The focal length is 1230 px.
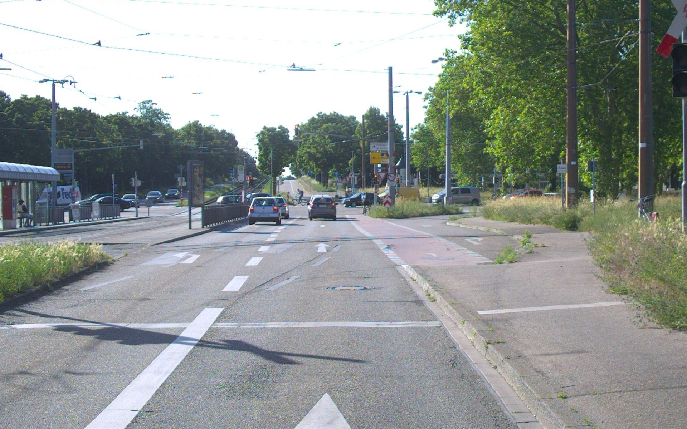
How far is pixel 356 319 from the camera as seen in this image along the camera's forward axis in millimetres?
14450

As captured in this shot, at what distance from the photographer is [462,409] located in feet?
28.0

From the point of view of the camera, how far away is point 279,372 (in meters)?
10.3

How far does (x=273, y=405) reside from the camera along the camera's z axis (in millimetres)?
8630

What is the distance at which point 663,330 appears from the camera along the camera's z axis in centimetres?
1137

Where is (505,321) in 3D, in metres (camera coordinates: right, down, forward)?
(1.74, 1.17, 12.95)

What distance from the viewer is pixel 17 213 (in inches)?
2186

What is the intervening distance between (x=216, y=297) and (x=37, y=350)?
5.88 meters

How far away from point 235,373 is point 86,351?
194 cm

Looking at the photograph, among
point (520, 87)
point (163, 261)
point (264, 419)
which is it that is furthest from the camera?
point (520, 87)

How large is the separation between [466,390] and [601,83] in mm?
47753

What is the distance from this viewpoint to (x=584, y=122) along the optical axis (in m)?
51.4

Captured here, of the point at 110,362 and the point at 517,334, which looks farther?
the point at 517,334

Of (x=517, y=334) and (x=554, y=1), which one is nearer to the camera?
(x=517, y=334)

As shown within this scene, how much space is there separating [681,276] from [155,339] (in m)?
5.42

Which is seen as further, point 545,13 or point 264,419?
point 545,13

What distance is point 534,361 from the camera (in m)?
10.1

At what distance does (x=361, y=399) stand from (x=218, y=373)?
1827mm

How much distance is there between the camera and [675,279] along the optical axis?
11688 millimetres

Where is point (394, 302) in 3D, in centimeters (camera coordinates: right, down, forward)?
(72, 124, 1651)

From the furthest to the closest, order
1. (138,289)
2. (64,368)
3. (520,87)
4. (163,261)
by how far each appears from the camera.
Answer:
(520,87) → (163,261) → (138,289) → (64,368)

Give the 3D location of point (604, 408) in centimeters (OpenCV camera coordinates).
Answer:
(168, 126, 785)

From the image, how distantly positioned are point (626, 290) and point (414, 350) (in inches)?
180
